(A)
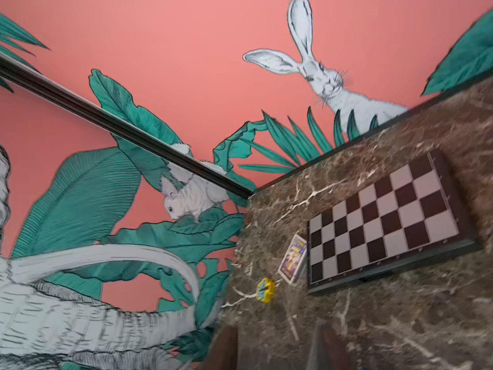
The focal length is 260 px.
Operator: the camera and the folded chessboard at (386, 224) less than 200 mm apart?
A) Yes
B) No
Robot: B
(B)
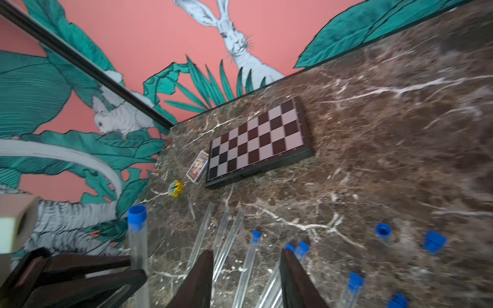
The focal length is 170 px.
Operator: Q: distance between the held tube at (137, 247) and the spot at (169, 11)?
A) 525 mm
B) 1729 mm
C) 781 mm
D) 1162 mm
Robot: A
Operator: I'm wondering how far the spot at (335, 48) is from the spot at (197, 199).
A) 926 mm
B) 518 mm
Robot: B
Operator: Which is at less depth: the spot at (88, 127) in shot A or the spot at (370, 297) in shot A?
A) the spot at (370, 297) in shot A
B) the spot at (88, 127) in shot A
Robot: A
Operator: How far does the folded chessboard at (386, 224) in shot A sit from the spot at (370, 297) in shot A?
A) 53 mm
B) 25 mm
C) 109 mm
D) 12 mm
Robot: C
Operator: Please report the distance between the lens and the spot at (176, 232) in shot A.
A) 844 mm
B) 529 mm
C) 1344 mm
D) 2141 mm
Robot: A
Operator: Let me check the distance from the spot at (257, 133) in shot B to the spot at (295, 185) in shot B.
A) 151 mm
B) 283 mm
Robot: A
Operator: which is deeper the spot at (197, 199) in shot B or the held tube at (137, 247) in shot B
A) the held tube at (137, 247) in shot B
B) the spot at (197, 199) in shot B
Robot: B
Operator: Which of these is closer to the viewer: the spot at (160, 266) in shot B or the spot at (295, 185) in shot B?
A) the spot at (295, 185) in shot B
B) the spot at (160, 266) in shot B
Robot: A
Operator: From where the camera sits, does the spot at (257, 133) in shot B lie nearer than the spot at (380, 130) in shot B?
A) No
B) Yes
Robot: A
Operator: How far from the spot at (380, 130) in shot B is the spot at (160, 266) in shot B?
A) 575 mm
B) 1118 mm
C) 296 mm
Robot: A
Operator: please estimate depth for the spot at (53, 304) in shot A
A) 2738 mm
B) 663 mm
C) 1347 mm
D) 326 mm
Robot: B
